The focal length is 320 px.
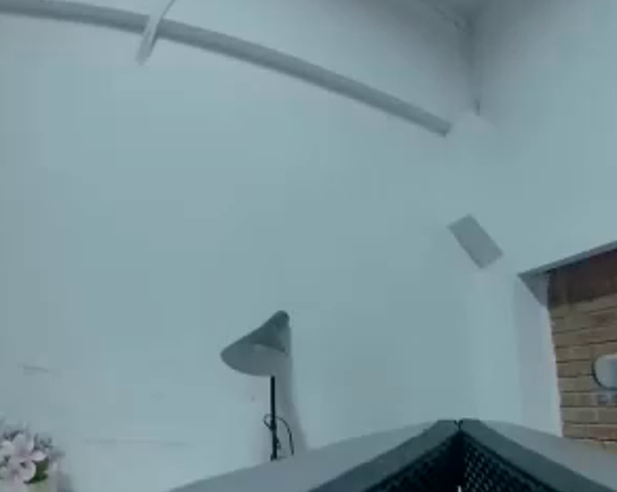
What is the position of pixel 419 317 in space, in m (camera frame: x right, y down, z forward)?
(0.363, 0.248, 1.026)

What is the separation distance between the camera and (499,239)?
3.491 ft

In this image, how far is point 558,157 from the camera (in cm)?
84.4

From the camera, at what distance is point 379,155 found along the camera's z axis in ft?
3.969

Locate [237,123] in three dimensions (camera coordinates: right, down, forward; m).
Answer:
(-0.254, -0.406, 1.124)

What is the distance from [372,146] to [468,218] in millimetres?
466

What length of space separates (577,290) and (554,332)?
0.646ft

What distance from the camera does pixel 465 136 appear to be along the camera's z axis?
1.244 m

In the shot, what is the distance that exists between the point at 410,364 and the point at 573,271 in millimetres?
691

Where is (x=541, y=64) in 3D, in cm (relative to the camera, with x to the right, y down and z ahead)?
(86.1, -78.7, 95.9)

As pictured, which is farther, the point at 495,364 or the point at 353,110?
the point at 353,110

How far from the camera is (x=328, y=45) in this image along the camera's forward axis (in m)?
1.257

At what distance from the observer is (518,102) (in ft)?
3.496

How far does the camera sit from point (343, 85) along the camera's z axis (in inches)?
49.53

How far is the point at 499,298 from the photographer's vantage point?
1.005 meters

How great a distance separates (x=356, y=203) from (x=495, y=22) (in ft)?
4.185

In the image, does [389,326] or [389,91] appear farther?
[389,91]

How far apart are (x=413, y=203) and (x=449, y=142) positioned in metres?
0.408

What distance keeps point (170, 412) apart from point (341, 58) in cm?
133.8

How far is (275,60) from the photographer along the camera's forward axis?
1.229 metres
